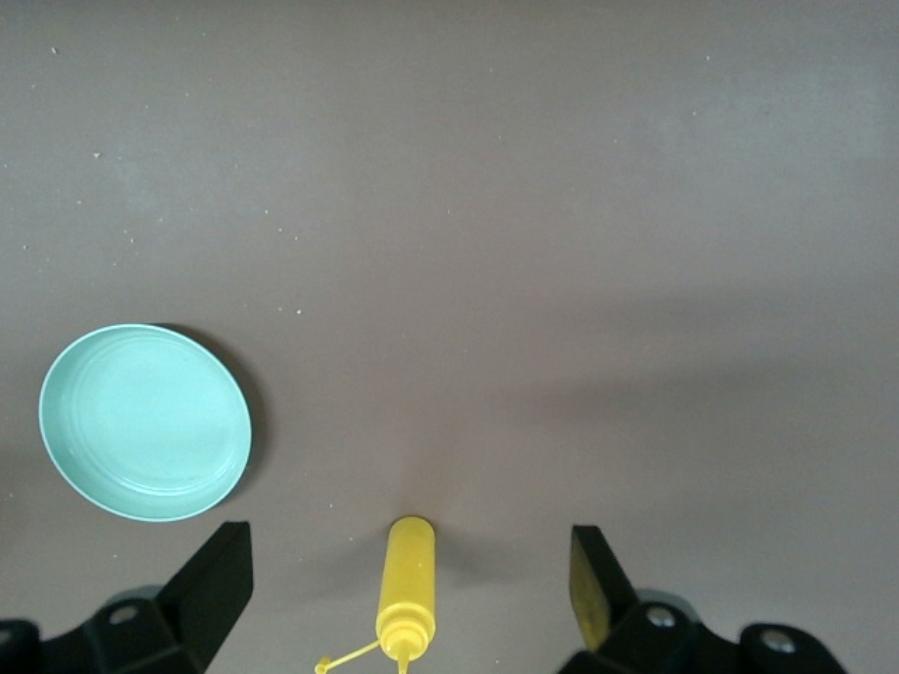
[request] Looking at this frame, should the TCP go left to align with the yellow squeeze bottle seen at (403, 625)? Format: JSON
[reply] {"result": true}
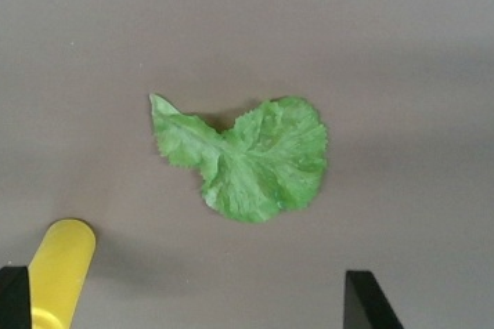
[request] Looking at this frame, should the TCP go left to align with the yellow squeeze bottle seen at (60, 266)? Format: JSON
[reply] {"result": true}
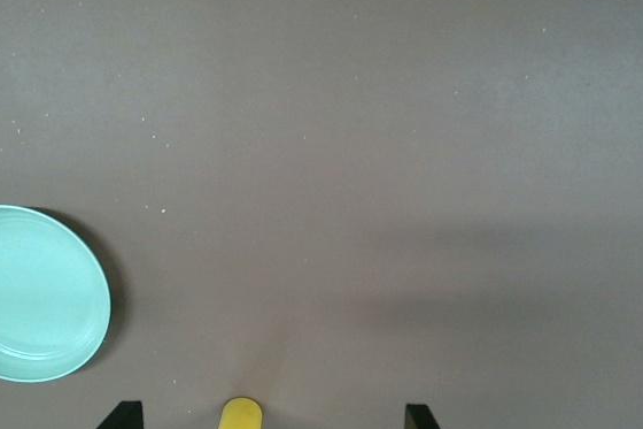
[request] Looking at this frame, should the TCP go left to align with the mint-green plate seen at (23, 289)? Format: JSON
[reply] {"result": true}
